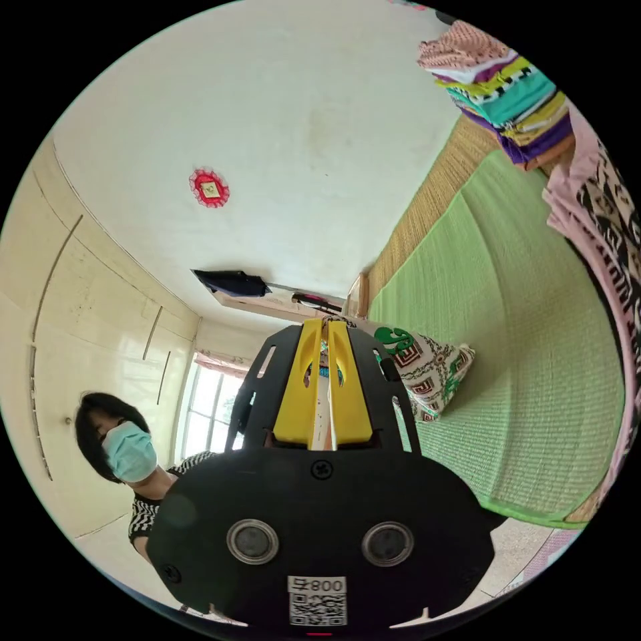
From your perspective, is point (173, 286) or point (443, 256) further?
point (173, 286)

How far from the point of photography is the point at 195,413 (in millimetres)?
2877

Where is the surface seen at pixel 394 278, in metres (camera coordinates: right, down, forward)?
(0.351, -0.223, 0.855)

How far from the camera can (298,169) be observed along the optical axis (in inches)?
25.94

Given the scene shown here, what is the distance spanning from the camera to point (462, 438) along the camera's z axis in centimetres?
29.7

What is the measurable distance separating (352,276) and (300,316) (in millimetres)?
1252

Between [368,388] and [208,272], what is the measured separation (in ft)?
6.371

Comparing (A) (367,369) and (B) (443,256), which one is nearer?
(A) (367,369)

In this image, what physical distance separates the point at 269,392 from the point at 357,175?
0.911 m

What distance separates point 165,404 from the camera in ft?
7.776

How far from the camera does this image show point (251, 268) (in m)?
1.451

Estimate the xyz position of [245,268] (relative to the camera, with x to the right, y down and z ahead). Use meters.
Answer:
(-0.662, -0.477, 1.476)

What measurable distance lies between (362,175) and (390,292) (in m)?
0.571

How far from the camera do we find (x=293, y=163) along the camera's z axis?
630 millimetres

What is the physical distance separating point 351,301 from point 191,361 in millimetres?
3160

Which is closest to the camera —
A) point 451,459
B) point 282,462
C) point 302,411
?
point 282,462

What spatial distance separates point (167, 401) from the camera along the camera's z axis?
2.405 m

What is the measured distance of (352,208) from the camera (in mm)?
831

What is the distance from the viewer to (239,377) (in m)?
2.958

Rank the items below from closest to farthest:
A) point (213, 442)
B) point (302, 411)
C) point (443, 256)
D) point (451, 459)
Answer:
point (302, 411) → point (451, 459) → point (443, 256) → point (213, 442)

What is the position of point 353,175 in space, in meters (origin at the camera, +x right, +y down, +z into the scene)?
(0.135, -0.654, 0.658)

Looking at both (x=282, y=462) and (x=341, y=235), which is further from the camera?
(x=341, y=235)

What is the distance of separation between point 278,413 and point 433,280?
0.645 metres
